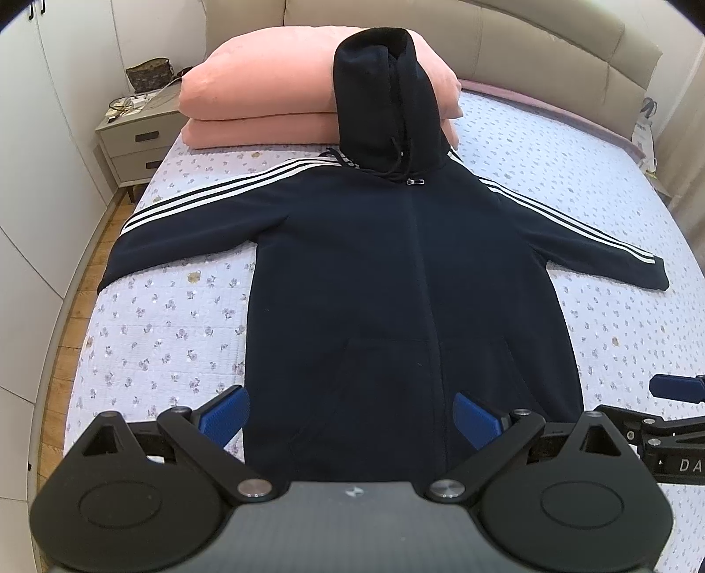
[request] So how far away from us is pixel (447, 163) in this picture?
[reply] 26.9 in
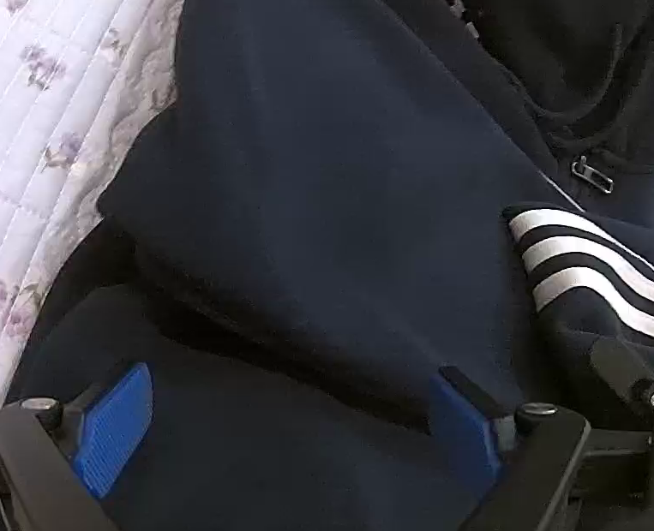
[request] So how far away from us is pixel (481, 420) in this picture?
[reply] 4.4 in
